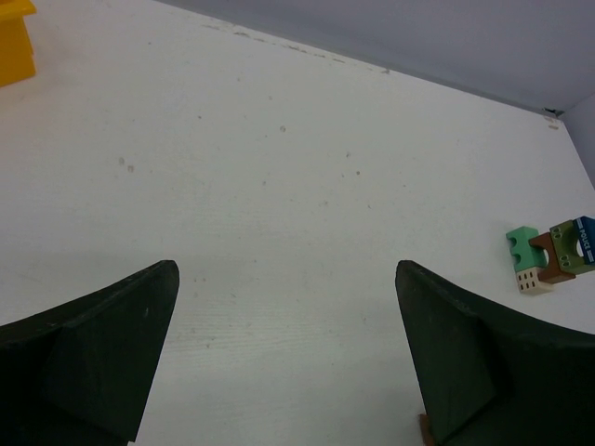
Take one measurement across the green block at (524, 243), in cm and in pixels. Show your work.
Actual size ≈ 6.0 cm
Endpoints: (520, 227), (531, 267)
Size in pixels = √((531 - 520)² + (267 - 227)²) = 41 px
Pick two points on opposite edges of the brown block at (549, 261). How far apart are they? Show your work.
Actual size ≈ 6.4 cm
Endpoints: (539, 236), (558, 281)
Size in pixels = √((558 - 539)² + (281 - 236)²) = 49 px
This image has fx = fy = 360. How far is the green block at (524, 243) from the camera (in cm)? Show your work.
Depth = focal length × actual size / size in pixels = 360 × 6.0 / 41 = 52.7 cm
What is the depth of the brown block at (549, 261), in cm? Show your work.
Depth = focal length × actual size / size in pixels = 360 × 6.4 / 49 = 47.0 cm
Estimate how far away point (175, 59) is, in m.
0.42
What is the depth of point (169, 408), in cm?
28.3
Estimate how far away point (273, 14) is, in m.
0.52
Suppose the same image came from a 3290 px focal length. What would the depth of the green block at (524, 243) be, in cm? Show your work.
Depth = focal length × actual size / size in pixels = 3290 × 6.0 / 41 = 481.5 cm
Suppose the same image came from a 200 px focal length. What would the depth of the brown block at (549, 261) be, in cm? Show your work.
Depth = focal length × actual size / size in pixels = 200 × 6.4 / 49 = 26.1 cm
